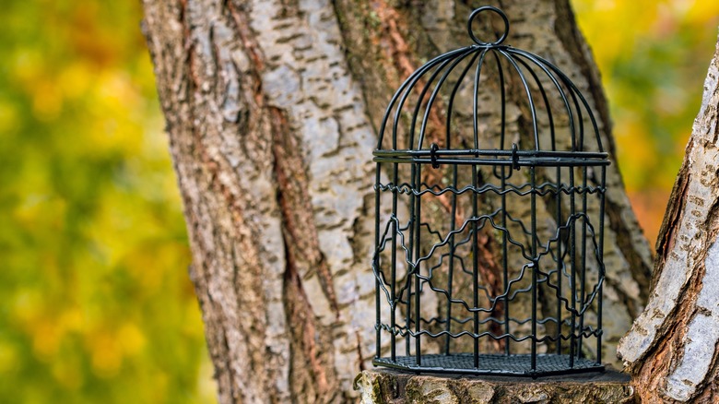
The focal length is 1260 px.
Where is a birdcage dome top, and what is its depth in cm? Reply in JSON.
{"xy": [489, 110], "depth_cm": 85.0}
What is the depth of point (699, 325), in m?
0.637
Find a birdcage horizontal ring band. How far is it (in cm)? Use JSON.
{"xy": [500, 161], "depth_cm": 66.3}
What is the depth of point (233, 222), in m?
0.872
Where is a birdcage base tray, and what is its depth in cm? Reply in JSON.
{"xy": [492, 364], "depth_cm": 73.0}
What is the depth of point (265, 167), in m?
0.858
